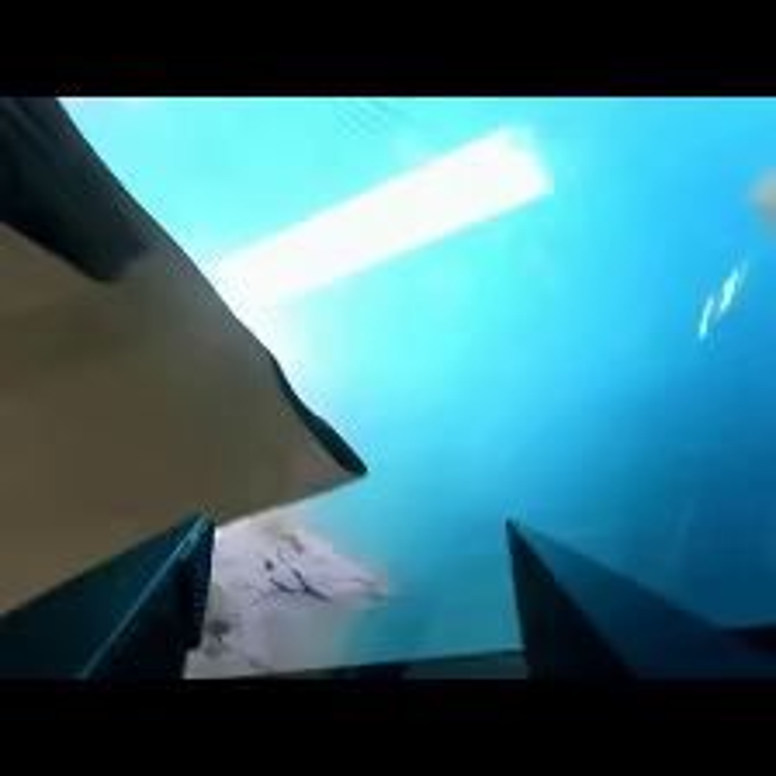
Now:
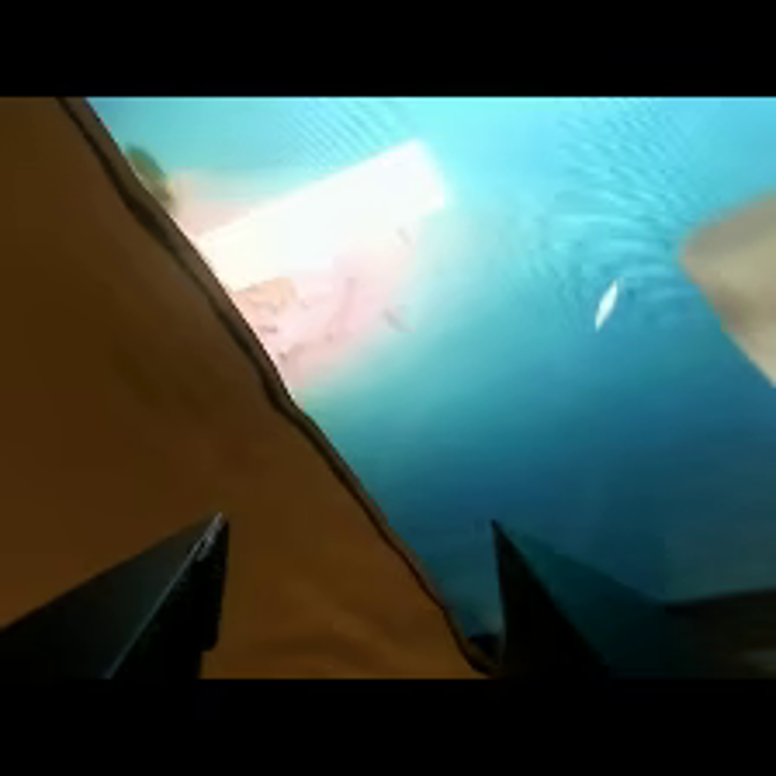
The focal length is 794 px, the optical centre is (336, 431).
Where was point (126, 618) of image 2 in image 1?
on the gripper
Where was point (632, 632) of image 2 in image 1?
on the gripper
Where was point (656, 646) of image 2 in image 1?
on the gripper
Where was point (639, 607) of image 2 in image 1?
on the gripper
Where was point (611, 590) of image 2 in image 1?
on the gripper
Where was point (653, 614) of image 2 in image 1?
on the gripper
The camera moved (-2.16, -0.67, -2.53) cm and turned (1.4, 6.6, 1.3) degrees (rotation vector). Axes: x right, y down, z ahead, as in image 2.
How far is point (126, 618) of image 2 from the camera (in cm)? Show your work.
In image 1: it moves with the camera, so can't triangulate
Depth ≈ 11.5 cm
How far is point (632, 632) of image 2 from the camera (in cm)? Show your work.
In image 1: it moves with the camera, so can't triangulate
Depth ≈ 11.2 cm
